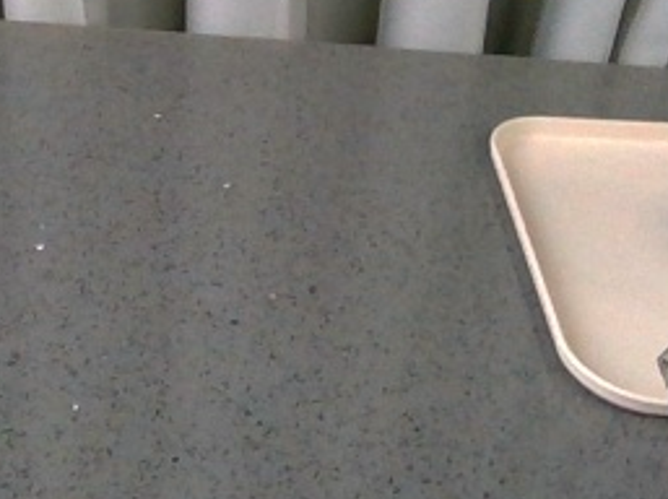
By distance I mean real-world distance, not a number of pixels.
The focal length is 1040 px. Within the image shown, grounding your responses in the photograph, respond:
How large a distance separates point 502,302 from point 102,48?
323 millimetres

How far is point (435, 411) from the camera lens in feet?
1.447

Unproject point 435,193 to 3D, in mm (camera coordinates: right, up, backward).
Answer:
(52, 31, -571)

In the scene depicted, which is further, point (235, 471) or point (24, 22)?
point (24, 22)

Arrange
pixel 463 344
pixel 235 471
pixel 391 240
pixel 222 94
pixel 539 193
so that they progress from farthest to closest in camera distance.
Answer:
pixel 222 94
pixel 539 193
pixel 391 240
pixel 463 344
pixel 235 471

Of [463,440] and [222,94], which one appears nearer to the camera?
[463,440]

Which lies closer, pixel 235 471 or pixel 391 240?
pixel 235 471

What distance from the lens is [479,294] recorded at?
0.505 m

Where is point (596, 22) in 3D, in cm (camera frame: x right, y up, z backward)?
(16.8, 14.9, -70.0)

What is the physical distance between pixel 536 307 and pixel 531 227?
0.063 metres

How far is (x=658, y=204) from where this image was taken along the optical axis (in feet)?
1.911

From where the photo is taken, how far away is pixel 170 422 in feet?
1.360

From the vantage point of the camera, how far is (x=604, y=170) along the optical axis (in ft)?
1.980

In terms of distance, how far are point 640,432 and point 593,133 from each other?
230 millimetres

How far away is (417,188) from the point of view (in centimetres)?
57.1

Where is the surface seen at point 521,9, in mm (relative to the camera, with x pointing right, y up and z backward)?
(127, 166, -731)

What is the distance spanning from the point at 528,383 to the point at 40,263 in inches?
8.80

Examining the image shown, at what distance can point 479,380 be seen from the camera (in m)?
0.458

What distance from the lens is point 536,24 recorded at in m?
0.728

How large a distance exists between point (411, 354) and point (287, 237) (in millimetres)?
94

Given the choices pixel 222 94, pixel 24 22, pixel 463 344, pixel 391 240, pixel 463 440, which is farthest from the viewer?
pixel 24 22

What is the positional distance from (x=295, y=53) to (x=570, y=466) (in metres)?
0.356

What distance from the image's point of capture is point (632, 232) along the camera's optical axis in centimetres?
55.8
